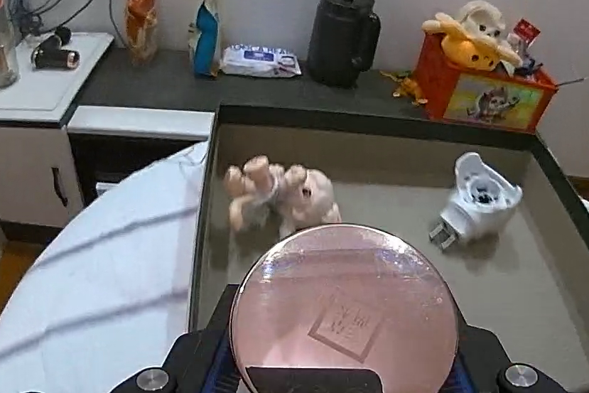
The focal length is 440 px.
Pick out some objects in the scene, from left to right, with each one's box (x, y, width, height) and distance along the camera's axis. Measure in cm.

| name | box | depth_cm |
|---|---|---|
| white wet wipes pack | [220, 44, 81, 33] | 103.6 |
| pink plush toy | [224, 156, 117, 81] | 28.1 |
| red toy box | [413, 33, 145, 99] | 102.0 |

